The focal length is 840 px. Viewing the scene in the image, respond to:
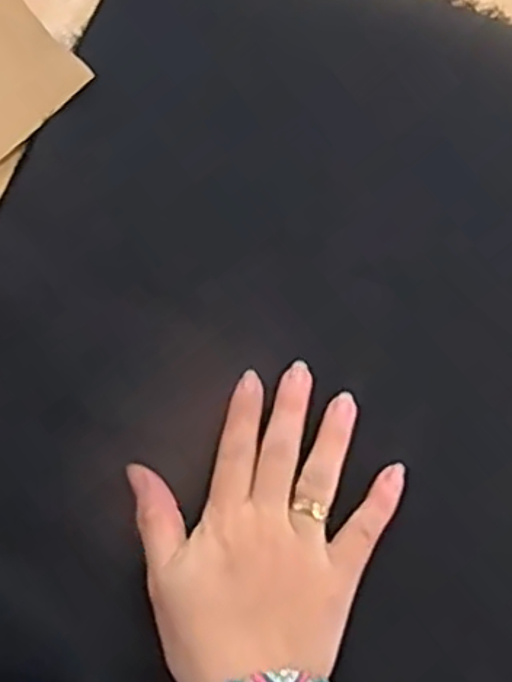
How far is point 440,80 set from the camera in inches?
19.35

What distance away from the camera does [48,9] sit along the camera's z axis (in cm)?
50.3

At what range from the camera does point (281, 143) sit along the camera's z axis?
48.2 cm

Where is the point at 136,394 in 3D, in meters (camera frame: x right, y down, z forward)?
(-0.067, 0.028, 0.475)

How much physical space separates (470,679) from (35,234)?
320 millimetres

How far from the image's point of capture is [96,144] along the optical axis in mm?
475

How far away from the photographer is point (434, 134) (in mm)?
490

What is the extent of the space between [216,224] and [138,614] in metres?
0.210

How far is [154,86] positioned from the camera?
47.7cm

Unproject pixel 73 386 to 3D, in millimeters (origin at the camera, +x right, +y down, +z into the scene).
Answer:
(-101, 23, 471)

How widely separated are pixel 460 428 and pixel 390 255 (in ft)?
0.336

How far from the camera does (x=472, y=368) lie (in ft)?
1.573

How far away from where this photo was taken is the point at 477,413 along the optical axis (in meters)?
0.474

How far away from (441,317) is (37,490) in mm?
241

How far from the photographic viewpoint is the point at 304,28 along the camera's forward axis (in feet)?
1.578

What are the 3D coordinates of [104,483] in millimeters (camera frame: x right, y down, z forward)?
(-82, 74, 463)

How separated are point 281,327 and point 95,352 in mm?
106
